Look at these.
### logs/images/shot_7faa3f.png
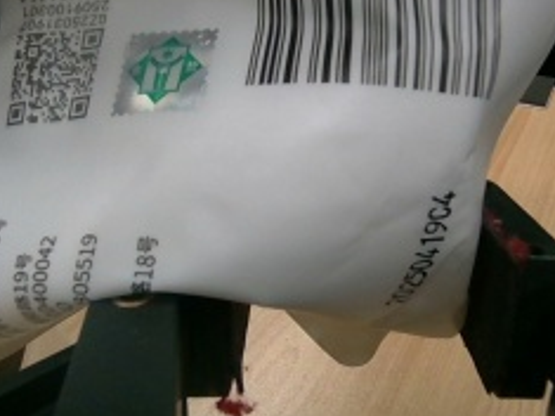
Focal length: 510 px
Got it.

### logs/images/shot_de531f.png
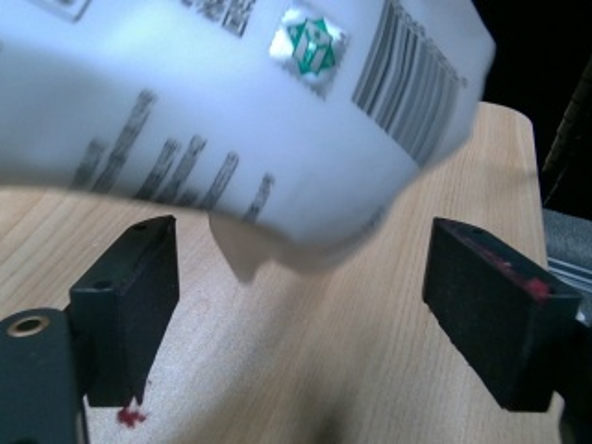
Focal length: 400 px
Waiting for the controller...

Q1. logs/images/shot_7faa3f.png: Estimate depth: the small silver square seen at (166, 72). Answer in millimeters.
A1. 69 millimetres from the camera.

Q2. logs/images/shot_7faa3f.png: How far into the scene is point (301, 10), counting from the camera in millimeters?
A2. Somewhere near 66 millimetres.

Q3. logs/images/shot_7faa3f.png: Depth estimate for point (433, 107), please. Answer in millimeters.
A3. Around 63 millimetres.

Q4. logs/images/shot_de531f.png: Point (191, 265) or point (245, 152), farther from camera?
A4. point (191, 265)

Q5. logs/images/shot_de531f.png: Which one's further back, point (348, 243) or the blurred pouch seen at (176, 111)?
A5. The farther one is point (348, 243).

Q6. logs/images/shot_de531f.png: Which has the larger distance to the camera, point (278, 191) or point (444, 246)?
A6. Farther: point (444, 246)

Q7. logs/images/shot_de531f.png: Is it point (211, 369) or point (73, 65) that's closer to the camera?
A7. Point (73, 65), it seems.

